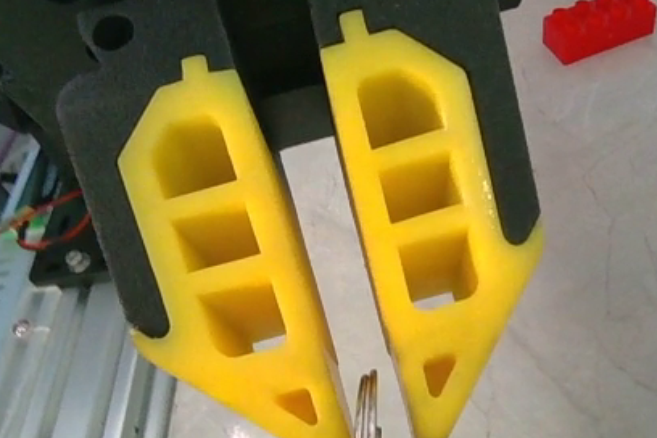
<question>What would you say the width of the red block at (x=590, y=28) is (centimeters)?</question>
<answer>3.3cm</answer>
